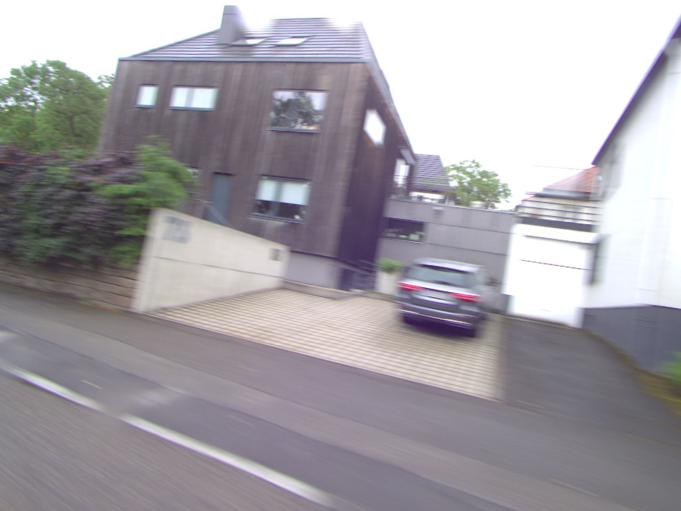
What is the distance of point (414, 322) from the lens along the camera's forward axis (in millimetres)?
9553

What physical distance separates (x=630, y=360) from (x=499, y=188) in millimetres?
8572

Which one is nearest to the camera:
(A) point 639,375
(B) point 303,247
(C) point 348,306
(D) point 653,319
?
(A) point 639,375

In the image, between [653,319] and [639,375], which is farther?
[653,319]

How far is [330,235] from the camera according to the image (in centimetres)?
1288

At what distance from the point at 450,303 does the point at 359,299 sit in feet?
13.4

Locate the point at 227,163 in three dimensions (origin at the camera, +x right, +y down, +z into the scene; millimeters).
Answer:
(-3793, -2975, 14553)

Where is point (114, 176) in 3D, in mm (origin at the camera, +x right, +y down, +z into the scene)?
(-4063, -1372, 7878)

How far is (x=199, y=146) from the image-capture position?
49.4ft

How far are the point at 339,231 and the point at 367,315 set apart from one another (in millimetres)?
3955

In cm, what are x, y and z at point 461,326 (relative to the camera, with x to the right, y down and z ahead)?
(235, 131, 795)

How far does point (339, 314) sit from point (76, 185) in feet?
18.5

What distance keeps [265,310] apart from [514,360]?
16.4 feet

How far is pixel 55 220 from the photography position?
7922 mm

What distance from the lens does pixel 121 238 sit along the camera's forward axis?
314 inches

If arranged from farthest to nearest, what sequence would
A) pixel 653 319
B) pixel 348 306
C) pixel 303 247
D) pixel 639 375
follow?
1. pixel 303 247
2. pixel 348 306
3. pixel 653 319
4. pixel 639 375

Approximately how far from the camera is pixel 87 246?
8.08m

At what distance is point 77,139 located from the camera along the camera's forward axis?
30390mm

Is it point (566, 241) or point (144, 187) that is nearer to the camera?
point (144, 187)

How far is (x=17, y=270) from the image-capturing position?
8.87 m

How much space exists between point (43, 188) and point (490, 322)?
1059cm

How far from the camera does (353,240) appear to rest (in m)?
14.3

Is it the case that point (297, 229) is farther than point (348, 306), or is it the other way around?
point (297, 229)
